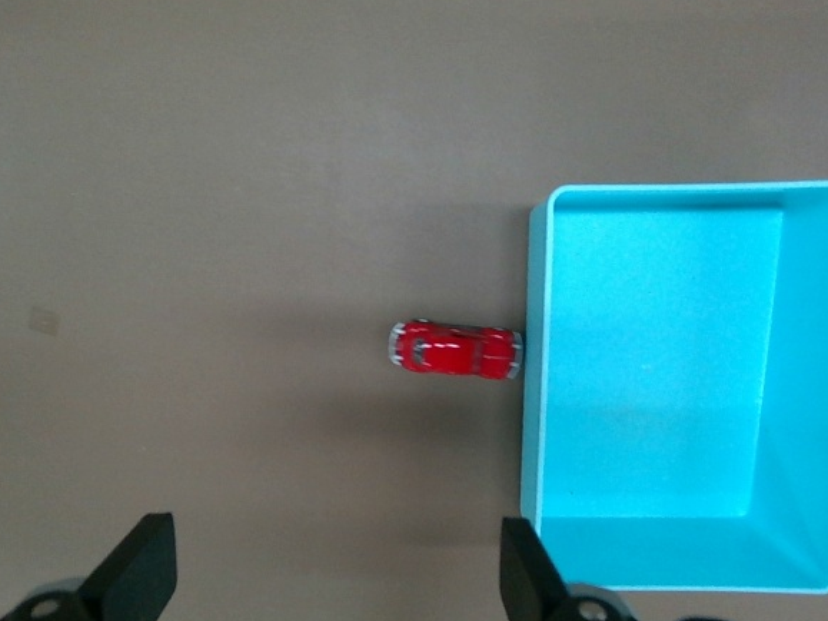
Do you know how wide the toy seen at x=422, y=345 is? 4.4 cm
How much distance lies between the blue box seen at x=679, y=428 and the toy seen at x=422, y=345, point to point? 26.2 cm
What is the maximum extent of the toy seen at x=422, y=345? 11.7 cm
